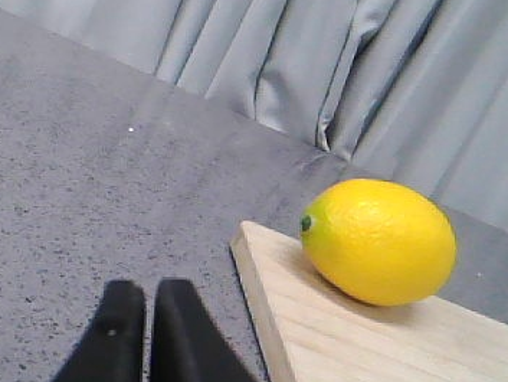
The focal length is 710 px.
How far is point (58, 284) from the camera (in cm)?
31.2
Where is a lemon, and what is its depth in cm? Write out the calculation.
Position in the image: (377, 241)
Edge pixels: (308, 206), (450, 277)
Apparent size = √((450 − 308)² + (277 − 206)²) = 159 px
Physical size ≈ 8.2 cm
Depth = focal length × physical size / apparent size = 710 × 8.2 / 159 = 36.6 cm
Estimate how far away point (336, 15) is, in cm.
70.5
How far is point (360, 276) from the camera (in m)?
0.362
